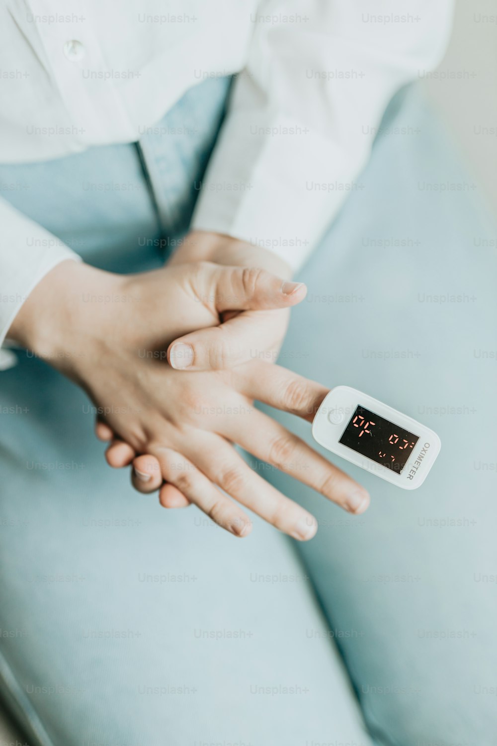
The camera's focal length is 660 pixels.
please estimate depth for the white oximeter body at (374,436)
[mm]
280 millimetres.
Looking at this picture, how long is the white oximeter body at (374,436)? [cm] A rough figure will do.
5 centimetres.
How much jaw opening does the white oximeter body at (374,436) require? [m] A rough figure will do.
0.03 metres.
